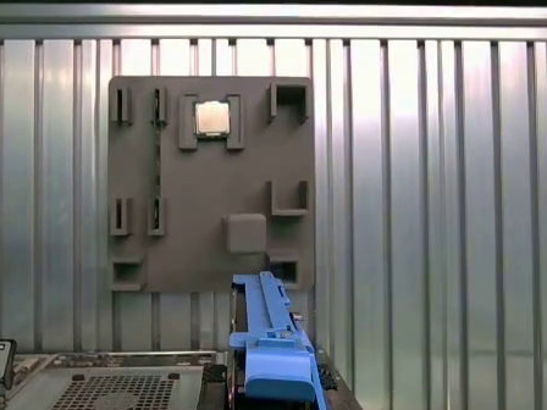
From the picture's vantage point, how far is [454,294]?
519 mm

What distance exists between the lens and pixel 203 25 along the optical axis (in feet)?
1.591

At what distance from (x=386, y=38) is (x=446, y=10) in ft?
0.231

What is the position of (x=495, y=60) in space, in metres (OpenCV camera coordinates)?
(0.236, -0.155, 0.522)

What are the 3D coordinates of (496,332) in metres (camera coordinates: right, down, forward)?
(0.232, 0.133, 0.524)

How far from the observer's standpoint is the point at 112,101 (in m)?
0.457

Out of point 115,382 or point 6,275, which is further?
point 6,275

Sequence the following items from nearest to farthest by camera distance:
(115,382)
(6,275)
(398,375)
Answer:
(115,382), (6,275), (398,375)

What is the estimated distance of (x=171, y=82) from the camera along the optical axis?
0.473 metres

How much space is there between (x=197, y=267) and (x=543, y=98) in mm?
407

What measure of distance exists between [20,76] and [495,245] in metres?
0.521

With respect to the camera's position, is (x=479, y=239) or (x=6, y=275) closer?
(x=6, y=275)

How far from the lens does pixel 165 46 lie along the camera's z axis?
18.93 inches

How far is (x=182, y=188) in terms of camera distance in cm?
47.8

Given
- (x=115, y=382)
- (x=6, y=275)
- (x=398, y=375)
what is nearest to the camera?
(x=115, y=382)

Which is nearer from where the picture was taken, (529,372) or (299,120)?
(299,120)

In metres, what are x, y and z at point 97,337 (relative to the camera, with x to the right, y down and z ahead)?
(-0.178, 0.133, 0.479)

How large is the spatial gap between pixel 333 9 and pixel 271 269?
0.276 m

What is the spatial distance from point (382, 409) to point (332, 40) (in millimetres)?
384

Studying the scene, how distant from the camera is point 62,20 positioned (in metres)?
0.474

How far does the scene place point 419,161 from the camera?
0.512m

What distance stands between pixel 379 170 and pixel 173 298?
0.248 metres

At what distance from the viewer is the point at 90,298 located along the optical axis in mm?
478
